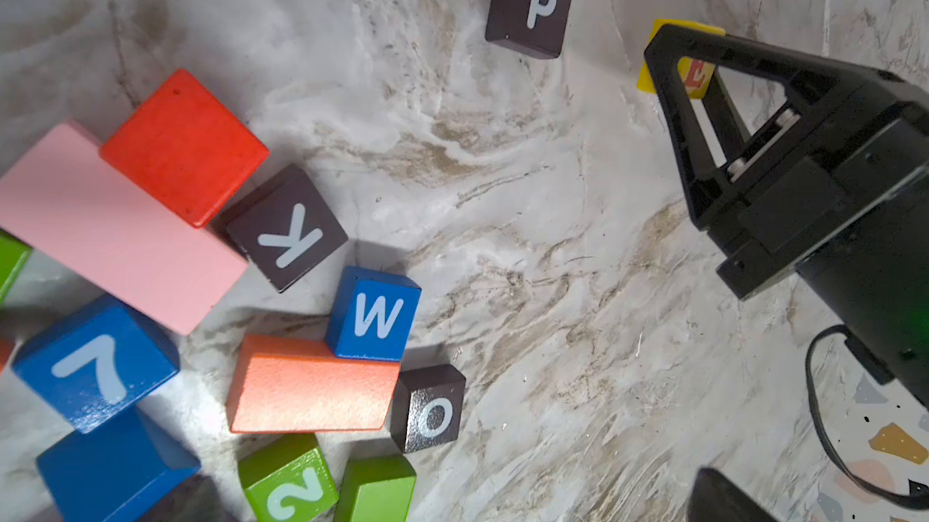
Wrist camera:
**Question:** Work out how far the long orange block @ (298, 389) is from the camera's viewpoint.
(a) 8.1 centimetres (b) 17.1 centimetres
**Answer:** (b) 17.1 centimetres

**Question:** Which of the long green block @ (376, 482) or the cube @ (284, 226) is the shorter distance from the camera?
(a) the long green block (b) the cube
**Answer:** (b) the cube

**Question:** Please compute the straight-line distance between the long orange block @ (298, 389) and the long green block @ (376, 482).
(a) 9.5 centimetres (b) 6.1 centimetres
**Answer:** (b) 6.1 centimetres

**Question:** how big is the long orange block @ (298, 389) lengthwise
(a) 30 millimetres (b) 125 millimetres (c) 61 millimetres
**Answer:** (c) 61 millimetres

